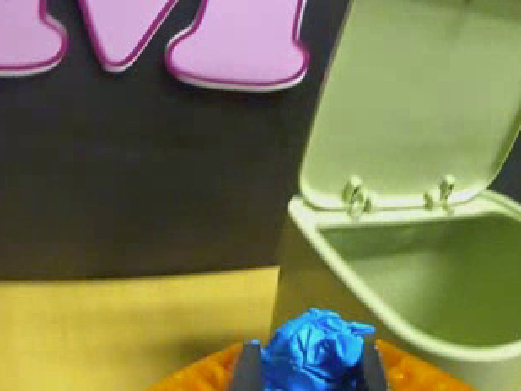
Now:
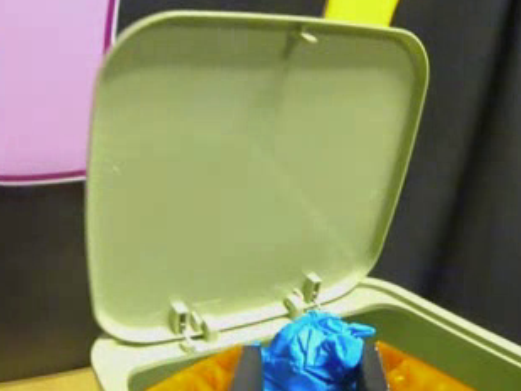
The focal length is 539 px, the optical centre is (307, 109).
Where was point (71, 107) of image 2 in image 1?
[275, 29]
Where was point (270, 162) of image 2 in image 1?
[443, 78]
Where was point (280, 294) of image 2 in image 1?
[424, 188]
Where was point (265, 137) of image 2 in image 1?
[443, 58]
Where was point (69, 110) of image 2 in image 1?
[273, 32]
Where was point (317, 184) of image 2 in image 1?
[469, 102]
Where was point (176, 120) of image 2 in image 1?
[391, 34]
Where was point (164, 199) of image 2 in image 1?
[370, 91]
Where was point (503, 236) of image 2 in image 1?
out of view
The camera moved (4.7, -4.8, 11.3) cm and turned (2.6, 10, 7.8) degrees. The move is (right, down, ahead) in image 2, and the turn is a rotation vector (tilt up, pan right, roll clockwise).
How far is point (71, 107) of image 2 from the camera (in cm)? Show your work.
In image 1: (275, 29)
Lens distortion: too large to triangulate
Estimated depth ≈ 38.3 cm
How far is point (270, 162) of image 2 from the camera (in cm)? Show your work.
In image 1: (443, 78)
Lens distortion: too large to triangulate
Estimated depth ≈ 28.1 cm
